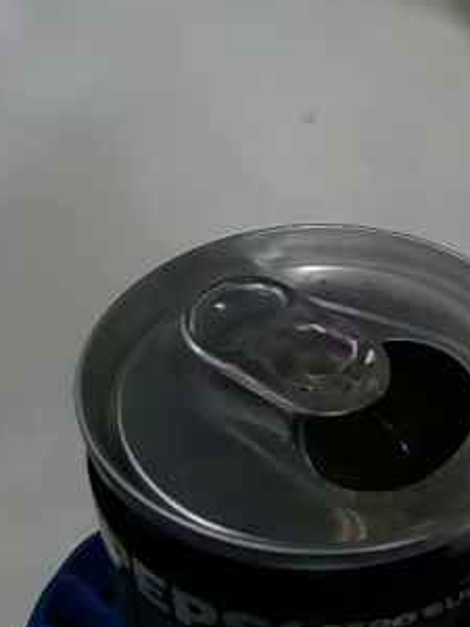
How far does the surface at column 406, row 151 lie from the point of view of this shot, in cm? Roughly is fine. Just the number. 32
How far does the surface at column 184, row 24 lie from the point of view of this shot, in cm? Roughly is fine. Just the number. 38
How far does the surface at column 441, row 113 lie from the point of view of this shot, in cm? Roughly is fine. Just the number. 32
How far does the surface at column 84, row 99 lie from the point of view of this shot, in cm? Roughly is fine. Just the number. 38
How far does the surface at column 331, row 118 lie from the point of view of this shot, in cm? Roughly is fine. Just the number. 33
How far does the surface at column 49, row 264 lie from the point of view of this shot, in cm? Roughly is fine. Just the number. 36
